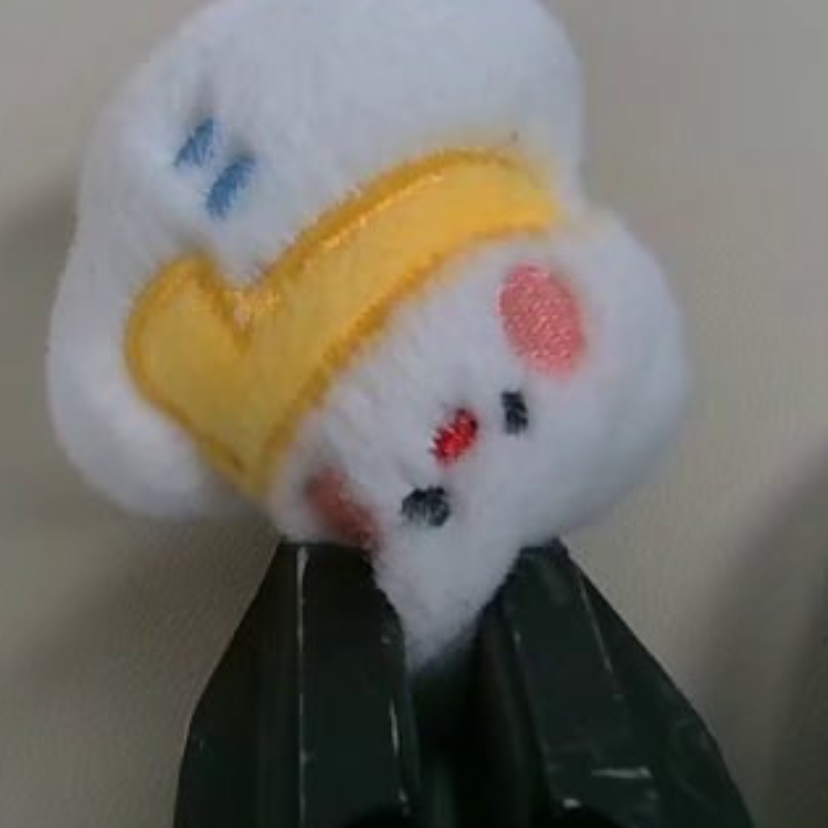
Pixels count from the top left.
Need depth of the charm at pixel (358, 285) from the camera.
Approximately 0.074 m
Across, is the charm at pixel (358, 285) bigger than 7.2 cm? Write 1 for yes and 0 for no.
0
